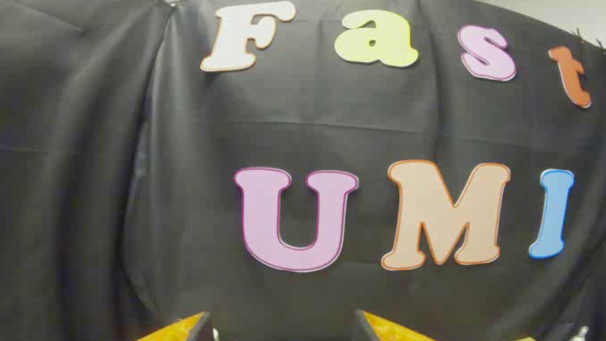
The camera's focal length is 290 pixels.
how far away is the surface at <68, 308> from the surface at <124, 216>
Report lengths in cm.
=> 35.1 centimeters
What's the length of the vector from the surface at <179, 100> to the surface at <155, 311> (cm)?
=> 73.9 centimeters
Depth of the surface at <124, 216> from the viewer (cm)?
=> 72.1 centimeters
What depth would a depth sensor at the camera report for the surface at <317, 194> (cm)?
=> 70.4 centimeters
Quick check: how far is the surface at <102, 312> from the surface at <317, 194> (cm)?
=> 71.7 centimeters
Please compare the surface at <155, 311> and the surface at <102, 312> and say which is nearer to the camera.
=> the surface at <102, 312>
